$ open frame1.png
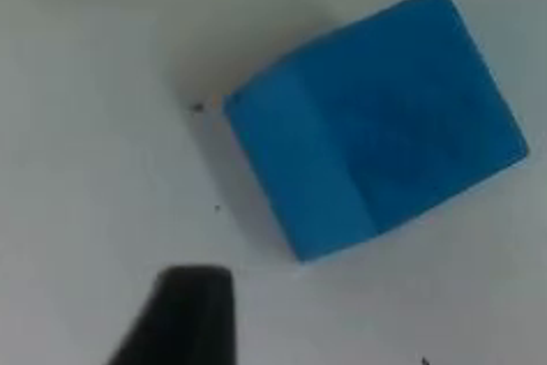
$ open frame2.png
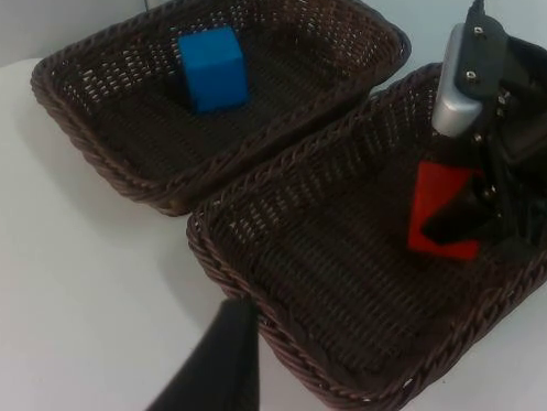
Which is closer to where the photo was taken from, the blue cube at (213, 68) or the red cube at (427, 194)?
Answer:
It looks like the red cube is nearer.
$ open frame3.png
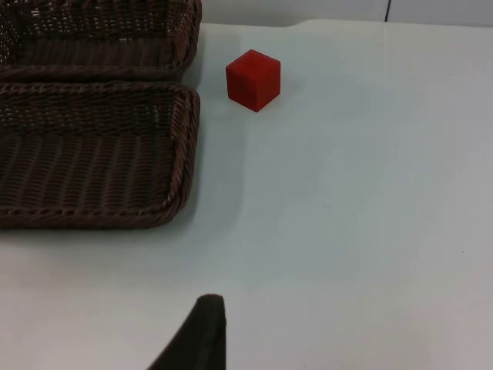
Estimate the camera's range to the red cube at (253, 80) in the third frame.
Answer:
559 millimetres.
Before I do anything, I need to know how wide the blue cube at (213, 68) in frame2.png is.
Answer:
It's about 51 millimetres across.
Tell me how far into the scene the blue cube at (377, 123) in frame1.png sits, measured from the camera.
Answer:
Close to 337 millimetres.
